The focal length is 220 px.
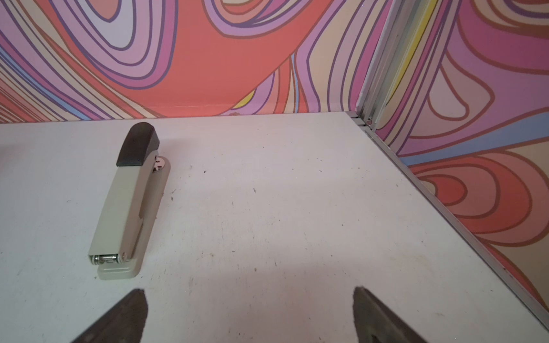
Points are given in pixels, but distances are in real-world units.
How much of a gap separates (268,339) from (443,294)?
0.528 ft

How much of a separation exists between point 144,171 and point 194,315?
13.6 cm

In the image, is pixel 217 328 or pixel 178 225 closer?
pixel 217 328

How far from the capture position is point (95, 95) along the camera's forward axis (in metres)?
0.354

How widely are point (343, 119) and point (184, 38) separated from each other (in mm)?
314

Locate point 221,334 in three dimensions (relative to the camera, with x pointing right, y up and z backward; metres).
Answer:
(-0.041, -0.114, -0.157)

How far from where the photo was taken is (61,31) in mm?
299

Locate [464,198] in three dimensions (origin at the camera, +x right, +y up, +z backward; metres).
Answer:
(0.228, -0.031, -0.286)

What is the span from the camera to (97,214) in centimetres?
21.6

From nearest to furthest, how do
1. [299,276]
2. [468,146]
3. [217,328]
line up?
[217,328] < [299,276] < [468,146]

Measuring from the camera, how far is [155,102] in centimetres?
38.0

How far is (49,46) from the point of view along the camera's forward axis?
0.305m

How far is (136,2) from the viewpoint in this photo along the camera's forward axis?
0.990 feet

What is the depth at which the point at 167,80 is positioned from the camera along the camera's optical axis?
0.365 m

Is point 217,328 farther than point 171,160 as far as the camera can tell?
No

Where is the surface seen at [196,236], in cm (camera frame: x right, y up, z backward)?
(-8.0, -6.1, -21.1)

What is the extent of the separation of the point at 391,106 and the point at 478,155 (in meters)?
0.160

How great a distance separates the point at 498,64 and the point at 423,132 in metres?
0.102

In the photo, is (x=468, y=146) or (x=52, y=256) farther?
(x=468, y=146)

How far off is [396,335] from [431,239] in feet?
0.733

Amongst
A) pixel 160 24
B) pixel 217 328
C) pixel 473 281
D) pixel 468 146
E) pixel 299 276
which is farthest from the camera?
pixel 160 24

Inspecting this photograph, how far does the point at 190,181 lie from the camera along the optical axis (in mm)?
267

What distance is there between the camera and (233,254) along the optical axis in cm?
20.4
